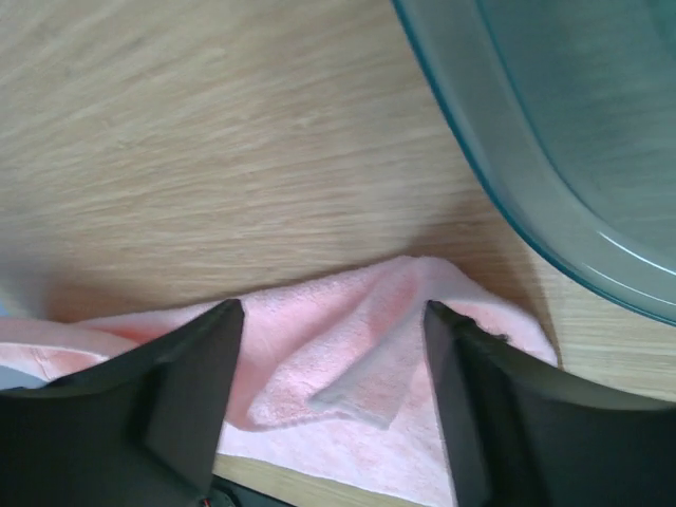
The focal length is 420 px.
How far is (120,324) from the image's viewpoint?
406mm

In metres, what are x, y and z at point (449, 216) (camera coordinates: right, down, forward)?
(0.055, -0.019, 0.208)

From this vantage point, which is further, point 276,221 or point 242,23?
point 276,221

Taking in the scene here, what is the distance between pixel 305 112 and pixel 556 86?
117 mm

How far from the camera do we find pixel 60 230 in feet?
1.370

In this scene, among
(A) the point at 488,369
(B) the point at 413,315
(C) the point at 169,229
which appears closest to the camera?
(A) the point at 488,369

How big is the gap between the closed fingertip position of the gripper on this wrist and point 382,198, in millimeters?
89

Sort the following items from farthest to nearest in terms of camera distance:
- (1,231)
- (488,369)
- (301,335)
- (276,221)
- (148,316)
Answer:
(1,231) → (148,316) → (301,335) → (276,221) → (488,369)

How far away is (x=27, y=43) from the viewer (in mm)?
288

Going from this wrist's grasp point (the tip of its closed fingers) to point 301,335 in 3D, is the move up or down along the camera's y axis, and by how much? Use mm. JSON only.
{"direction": "down", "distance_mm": 40}

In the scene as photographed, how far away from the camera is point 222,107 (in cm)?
23.9

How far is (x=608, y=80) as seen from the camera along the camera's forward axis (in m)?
0.150

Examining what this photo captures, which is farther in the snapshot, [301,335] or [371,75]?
[301,335]

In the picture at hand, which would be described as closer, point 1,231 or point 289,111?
point 289,111

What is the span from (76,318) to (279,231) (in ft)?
1.323

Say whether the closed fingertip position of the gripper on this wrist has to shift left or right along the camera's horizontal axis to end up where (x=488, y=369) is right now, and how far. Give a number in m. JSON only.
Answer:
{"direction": "right", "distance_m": 0.033}

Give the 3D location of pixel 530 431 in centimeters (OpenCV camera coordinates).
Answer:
(2.9, 2.7, 6.3)

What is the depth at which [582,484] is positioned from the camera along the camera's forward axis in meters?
0.056

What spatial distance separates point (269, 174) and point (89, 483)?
0.673 feet

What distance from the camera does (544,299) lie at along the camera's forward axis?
208 mm

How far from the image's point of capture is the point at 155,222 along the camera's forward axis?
0.330 m

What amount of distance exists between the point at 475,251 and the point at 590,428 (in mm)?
169

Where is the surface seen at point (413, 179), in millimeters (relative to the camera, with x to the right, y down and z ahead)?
(37, -37, 207)

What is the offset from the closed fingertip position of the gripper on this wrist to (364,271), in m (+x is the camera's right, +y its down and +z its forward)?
(0.018, -0.007, 0.101)

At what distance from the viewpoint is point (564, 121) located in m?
0.163

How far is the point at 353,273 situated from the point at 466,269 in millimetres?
69

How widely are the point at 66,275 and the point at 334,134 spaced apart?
0.412 m
